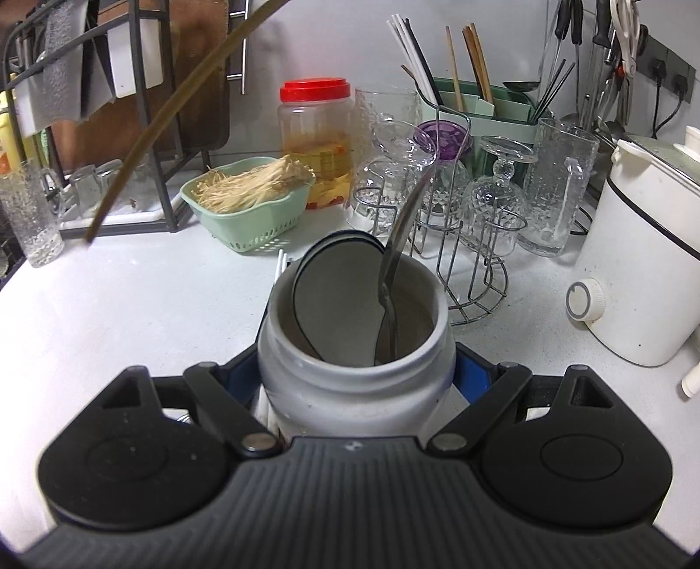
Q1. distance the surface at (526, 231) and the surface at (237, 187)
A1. 33.5 cm.

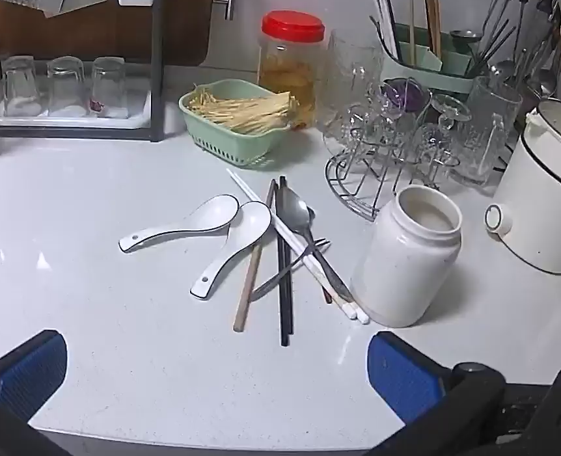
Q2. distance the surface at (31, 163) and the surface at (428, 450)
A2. 61.6 cm.

